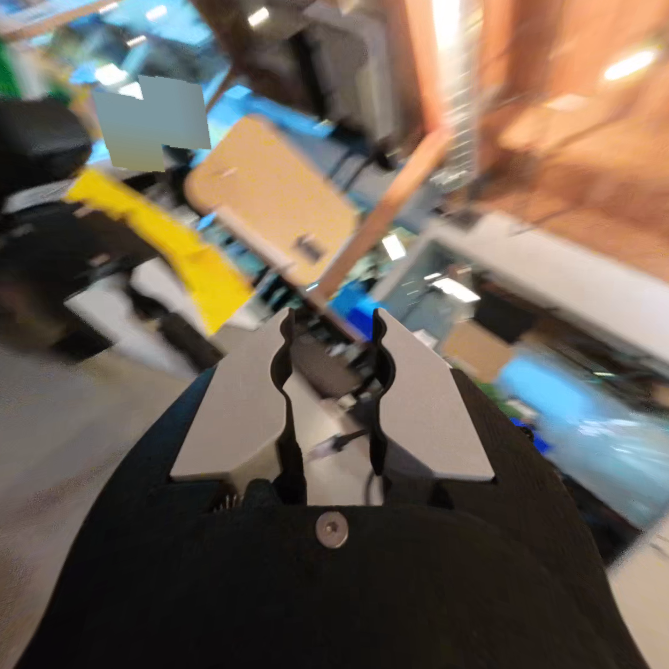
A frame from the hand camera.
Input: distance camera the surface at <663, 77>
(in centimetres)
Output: ~194.9 centimetres
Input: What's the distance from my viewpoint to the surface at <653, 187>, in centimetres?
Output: ~259.8 centimetres
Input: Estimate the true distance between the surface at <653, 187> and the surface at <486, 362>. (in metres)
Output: ~2.782 metres
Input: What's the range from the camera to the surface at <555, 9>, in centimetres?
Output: ~204.4 centimetres
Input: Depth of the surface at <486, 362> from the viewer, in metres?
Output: ~1.572 metres
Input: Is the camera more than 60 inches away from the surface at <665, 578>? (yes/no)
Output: yes
